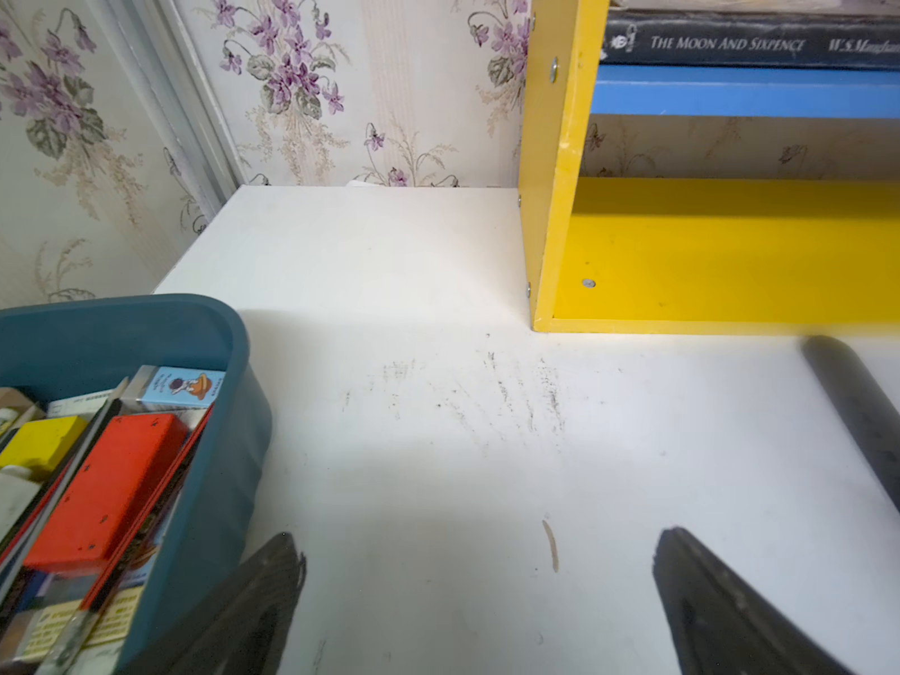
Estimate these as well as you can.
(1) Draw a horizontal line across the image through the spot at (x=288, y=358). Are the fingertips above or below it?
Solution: below
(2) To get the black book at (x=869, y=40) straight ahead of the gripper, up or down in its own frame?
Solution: up
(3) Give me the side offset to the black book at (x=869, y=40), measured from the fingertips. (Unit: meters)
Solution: right: 0.169 m
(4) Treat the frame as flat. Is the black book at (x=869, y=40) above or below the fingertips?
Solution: above
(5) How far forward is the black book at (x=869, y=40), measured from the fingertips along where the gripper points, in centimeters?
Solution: 13.9 cm
